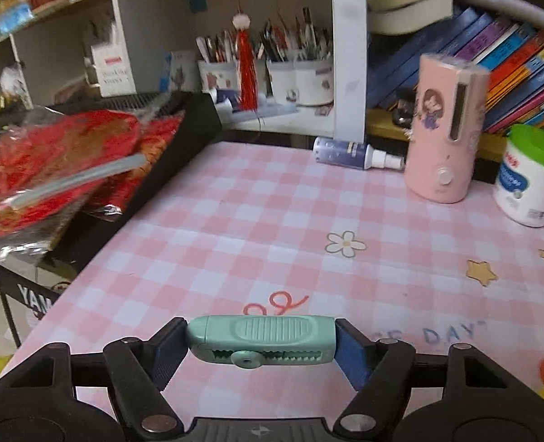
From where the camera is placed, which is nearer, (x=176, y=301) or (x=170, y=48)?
(x=176, y=301)

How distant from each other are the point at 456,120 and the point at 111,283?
1.253ft

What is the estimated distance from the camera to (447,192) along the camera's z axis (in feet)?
1.166

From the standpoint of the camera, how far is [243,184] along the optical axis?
1.373 ft

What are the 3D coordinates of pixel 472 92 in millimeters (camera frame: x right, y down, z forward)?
(203, -133, 281)

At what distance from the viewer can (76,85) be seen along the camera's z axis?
77.0 centimetres

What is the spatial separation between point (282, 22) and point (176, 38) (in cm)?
23.6

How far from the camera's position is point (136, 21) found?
535 mm

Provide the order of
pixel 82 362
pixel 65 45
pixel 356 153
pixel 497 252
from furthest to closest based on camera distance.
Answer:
pixel 65 45 > pixel 356 153 > pixel 497 252 > pixel 82 362

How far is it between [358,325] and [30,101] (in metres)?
0.936

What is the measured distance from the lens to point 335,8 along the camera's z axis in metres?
0.347

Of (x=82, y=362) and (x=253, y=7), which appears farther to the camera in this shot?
(x=253, y=7)

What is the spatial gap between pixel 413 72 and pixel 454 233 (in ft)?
0.845

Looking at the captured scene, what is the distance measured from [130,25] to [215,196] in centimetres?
42.0

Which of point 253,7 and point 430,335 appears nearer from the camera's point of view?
point 430,335

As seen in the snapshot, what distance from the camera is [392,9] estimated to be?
1.199ft

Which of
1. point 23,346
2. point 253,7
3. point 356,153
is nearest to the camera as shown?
point 23,346

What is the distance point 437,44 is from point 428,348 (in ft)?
1.346

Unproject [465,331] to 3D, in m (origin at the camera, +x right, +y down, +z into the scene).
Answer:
(0.160, 0.087, 0.233)

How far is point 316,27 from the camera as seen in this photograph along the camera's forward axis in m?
0.580

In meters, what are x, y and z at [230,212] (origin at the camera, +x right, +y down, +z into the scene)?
(-0.045, -0.009, 0.373)

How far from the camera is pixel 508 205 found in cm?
33.4

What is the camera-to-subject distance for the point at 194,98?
0.507 metres
